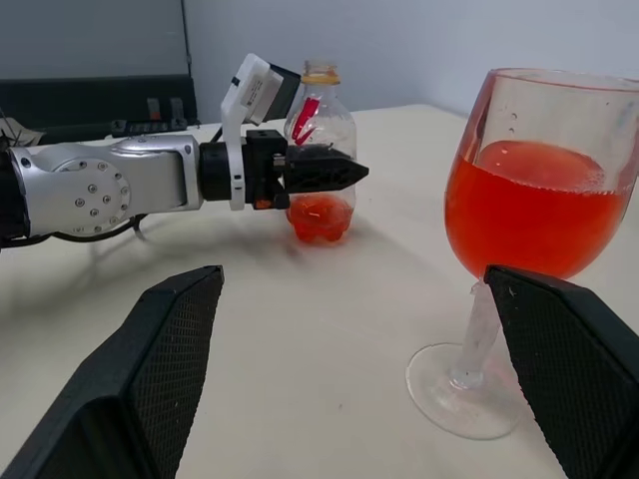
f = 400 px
Query: Not the pixel distance, the real one: how far is the spot at (534, 358) from the little red drink at (317, 218) in centimeters?
Result: Close to 28.2 cm.
Query: Which is farther out, the spot at (319, 230) or the spot at (534, 358)?
Result: It's the spot at (319, 230).
Query: From this vantage point, how far off is the little red drink at (317, 218) in centimeters?
Result: The little red drink at (317, 218) sits about 35.6 cm away.
Query: Need the farther of the spot at (293, 191) and the spot at (509, 206) from the camera.
Result: The spot at (293, 191) lies farther out.
Query: Is the spot at (550, 300) at a shallower depth than the spot at (330, 189)? (Y/N)
Result: Y.
Query: the depth at the spot at (259, 205) in centimeters?
Result: It's roughly 34.4 cm from the lens.
